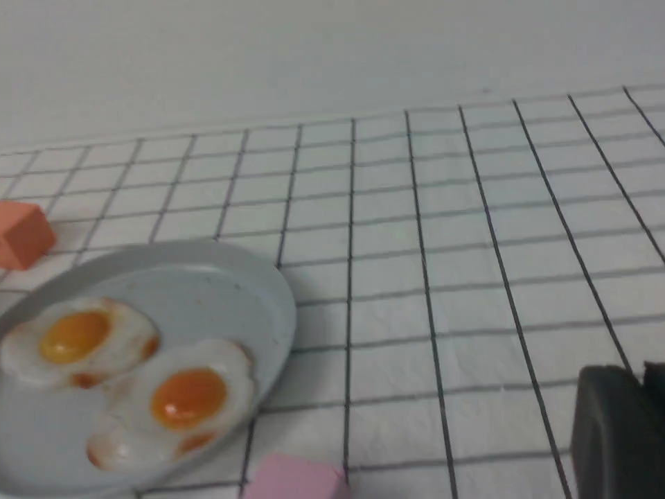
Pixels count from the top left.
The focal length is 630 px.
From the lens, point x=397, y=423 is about 305 millimetres away.
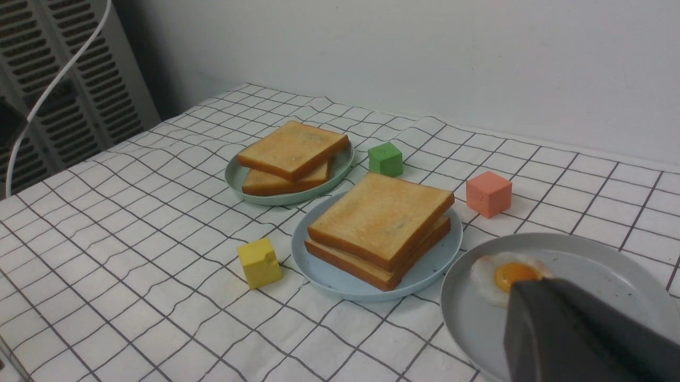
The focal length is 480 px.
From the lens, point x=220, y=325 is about 471 millimetres away.
